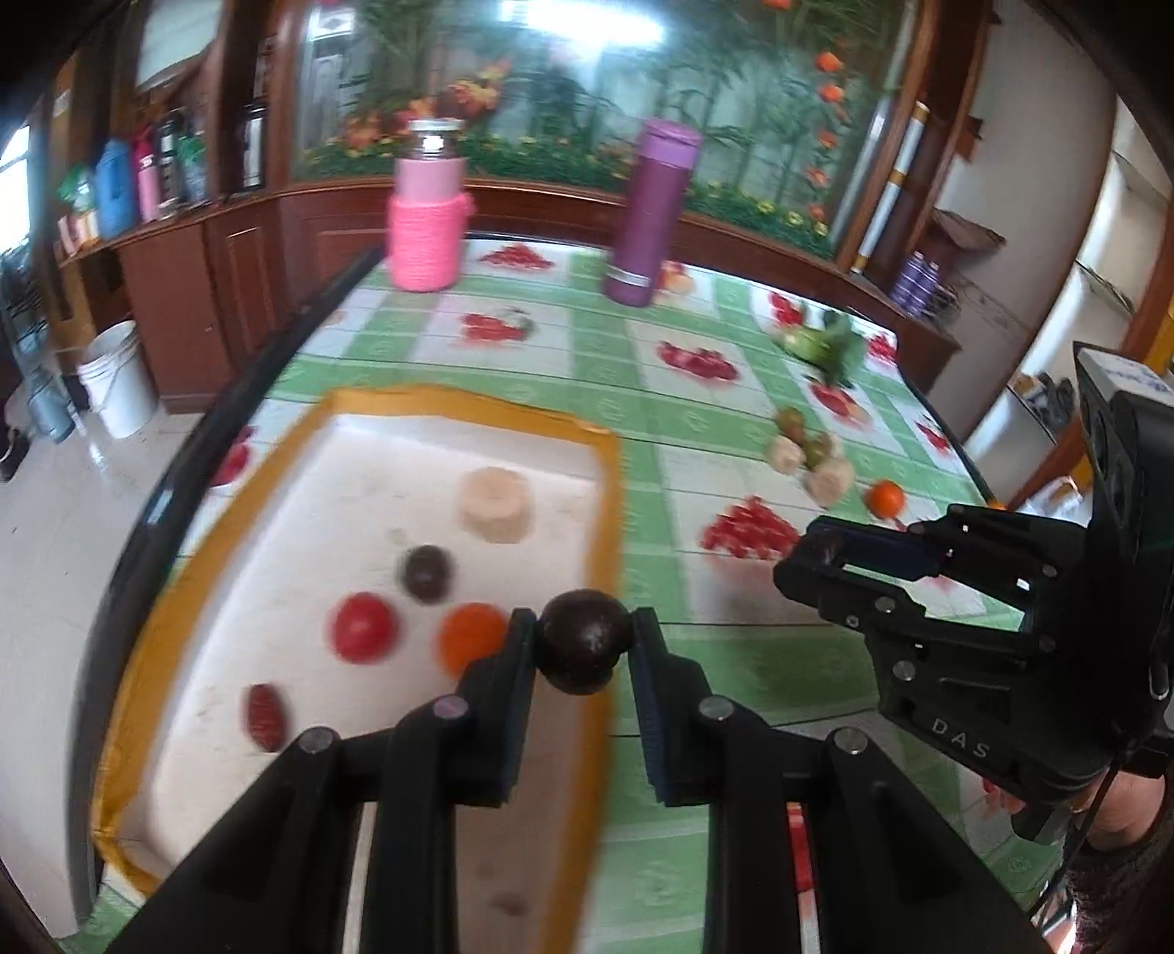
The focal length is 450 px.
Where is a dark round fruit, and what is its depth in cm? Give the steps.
Location: (585, 627)
Endpoints: (541, 615), (615, 662)
Size in the image = √((615 - 541)² + (662 - 615)²) = 88 px
Physical size ≈ 2.3 cm
Distance = focal length · physical size / size in the image = 450 · 2.3 / 88 = 11.8 cm
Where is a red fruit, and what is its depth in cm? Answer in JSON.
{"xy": [365, 627], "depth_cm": 16.7}
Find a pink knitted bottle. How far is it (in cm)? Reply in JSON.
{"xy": [430, 207], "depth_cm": 34.0}
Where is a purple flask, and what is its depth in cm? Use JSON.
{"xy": [670, 147], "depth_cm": 33.4}
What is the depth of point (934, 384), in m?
1.336
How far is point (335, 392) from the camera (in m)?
0.246
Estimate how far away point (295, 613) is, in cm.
18.3
